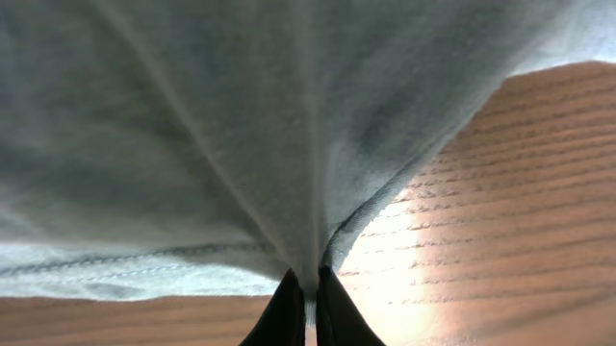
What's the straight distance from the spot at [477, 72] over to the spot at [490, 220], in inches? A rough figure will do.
2 inches
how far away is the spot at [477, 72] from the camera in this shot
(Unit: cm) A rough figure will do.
7 centimeters
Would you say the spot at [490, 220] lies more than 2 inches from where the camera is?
yes
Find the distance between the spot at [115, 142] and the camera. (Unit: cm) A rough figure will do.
8 centimeters
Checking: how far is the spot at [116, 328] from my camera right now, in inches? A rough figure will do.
4 inches
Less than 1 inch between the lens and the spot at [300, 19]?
no
